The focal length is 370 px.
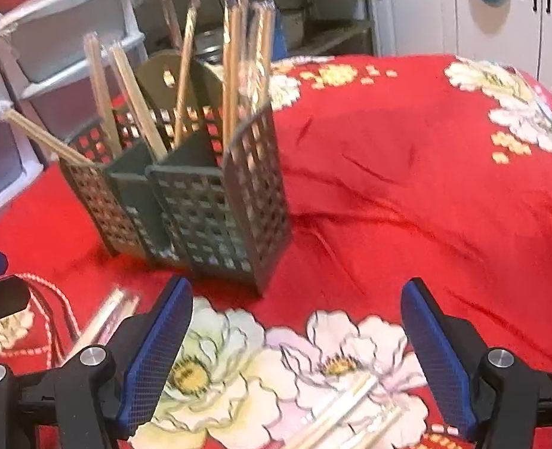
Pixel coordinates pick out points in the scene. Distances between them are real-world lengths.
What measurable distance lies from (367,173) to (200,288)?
0.18 meters

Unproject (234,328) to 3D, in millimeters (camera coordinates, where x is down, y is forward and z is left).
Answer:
(74, 251, 30)

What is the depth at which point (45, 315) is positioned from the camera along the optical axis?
0.944ft

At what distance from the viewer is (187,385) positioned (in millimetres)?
222

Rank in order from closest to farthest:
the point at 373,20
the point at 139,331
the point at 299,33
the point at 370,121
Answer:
the point at 139,331
the point at 370,121
the point at 299,33
the point at 373,20

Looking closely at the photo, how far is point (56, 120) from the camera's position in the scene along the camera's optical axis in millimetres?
698

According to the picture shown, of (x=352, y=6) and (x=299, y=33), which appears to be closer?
(x=299, y=33)

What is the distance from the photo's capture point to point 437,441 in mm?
160

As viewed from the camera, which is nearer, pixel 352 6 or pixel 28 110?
pixel 28 110

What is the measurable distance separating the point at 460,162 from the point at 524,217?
0.310 feet

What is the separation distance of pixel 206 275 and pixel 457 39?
1.68 metres

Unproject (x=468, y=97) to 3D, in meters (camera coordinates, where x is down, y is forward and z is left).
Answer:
(-0.168, 0.424, -0.259)

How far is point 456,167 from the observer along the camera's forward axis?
318mm

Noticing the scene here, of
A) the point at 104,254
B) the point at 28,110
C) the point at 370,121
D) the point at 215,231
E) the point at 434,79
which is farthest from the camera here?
the point at 28,110

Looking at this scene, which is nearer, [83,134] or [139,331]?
[139,331]

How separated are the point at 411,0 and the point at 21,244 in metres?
1.75

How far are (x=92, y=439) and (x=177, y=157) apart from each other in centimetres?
22.1

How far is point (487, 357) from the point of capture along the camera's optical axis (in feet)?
0.23

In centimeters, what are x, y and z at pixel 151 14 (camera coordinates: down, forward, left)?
(-60.5, 90.3, 37.5)

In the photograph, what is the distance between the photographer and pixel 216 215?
9.21 inches

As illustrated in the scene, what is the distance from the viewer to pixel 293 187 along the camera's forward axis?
34.5cm

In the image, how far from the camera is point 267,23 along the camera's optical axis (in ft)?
0.73

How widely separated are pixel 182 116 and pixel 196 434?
0.710ft
